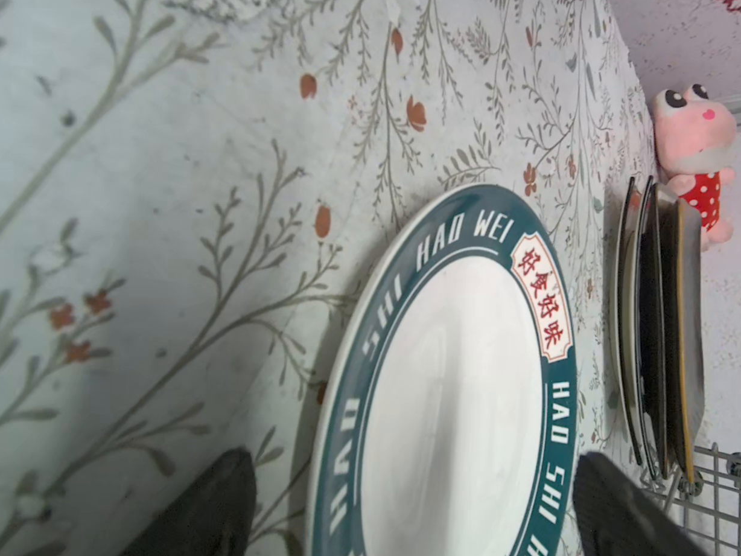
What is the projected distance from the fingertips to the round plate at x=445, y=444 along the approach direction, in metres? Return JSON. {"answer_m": 0.040}
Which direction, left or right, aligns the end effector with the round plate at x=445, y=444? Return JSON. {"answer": "right"}
